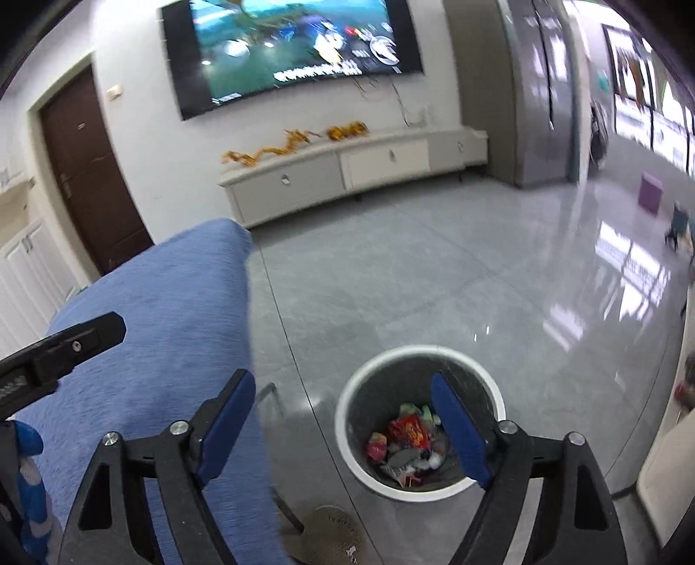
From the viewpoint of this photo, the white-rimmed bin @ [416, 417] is 46.7cm away.
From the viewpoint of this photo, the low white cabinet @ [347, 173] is 137.3cm away.
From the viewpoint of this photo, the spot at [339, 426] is 36.0cm away.
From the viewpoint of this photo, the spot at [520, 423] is 51.4cm away.
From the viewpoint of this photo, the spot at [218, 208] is 147.0cm away.
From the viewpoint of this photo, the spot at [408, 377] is 46.2cm away.
